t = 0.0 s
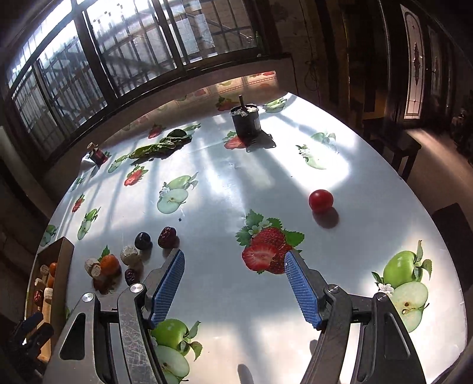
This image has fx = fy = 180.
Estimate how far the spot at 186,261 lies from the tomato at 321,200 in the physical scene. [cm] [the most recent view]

18.0 centimetres

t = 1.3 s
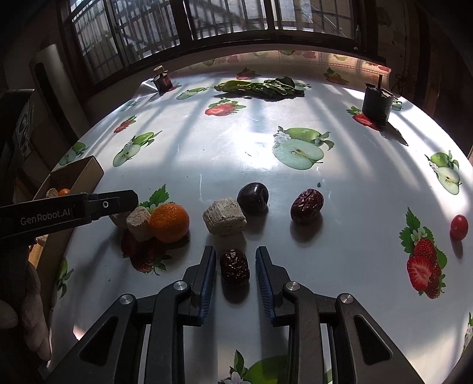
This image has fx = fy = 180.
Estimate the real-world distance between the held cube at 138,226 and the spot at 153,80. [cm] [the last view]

Just about 59.4 centimetres.

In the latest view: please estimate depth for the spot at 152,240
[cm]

Estimated at 14.9 centimetres.

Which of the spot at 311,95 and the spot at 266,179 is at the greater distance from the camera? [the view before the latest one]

I'd go with the spot at 311,95.

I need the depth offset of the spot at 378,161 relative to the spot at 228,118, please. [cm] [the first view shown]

-29.1 centimetres, approximately.

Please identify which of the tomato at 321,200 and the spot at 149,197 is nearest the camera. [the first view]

That would be the tomato at 321,200.

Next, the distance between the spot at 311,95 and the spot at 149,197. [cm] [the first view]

My estimate is 140.7 centimetres.

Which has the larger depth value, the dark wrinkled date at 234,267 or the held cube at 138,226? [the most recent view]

The held cube is further.

